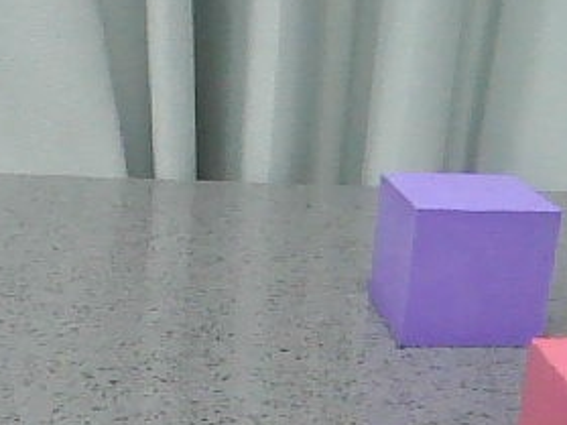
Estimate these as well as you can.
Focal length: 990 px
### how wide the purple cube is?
3.1 inches.

